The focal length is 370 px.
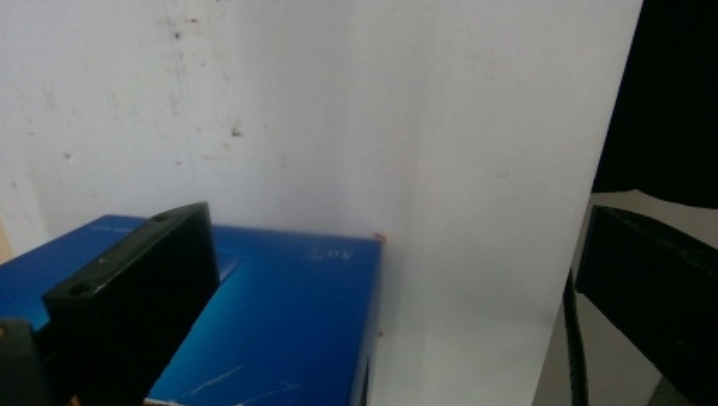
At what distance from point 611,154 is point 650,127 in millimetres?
35

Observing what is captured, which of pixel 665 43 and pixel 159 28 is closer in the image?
pixel 159 28

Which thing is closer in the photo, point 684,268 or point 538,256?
point 684,268

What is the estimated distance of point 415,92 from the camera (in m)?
0.244

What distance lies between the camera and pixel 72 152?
30.0 centimetres

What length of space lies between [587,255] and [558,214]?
190 millimetres

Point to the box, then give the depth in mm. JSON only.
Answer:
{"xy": [278, 323], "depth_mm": 197}

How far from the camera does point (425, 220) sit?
276 millimetres

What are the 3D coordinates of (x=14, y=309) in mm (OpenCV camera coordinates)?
(-190, 59, 201)

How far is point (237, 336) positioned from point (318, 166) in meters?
0.132

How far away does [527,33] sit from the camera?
8.77 inches

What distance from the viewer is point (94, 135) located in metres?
0.291

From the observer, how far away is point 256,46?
0.248m

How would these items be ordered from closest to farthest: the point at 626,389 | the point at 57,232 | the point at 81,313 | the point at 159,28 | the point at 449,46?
the point at 81,313, the point at 449,46, the point at 159,28, the point at 57,232, the point at 626,389

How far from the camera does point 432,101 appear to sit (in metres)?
0.245

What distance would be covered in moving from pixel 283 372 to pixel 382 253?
0.140 m

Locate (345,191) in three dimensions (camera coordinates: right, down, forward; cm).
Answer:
(-1.0, -0.8, 27.7)

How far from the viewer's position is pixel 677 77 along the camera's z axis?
0.288 m
